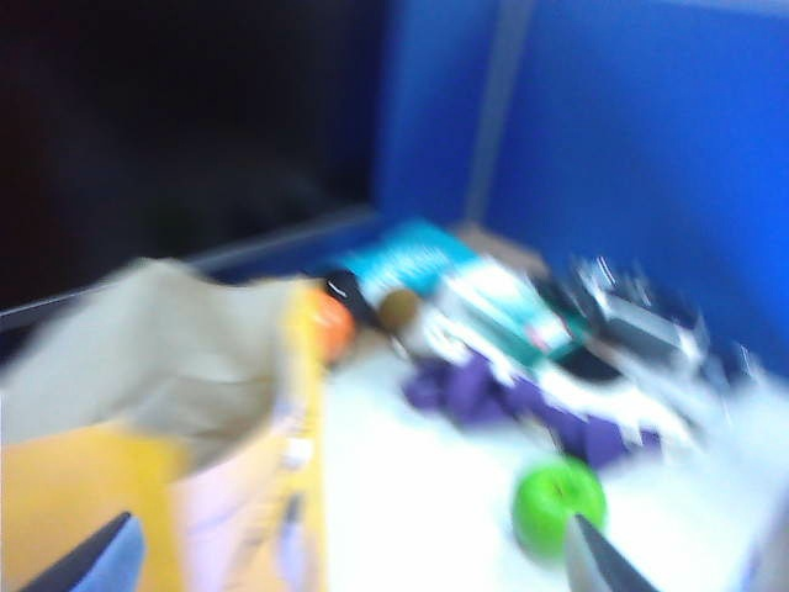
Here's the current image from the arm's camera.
how much further does the gripper need to advance to be level with the green apple Answer: approx. 26.3cm
What's the lateral misalignment of the green apple relative to the jaws? Answer: 13.4cm to the right
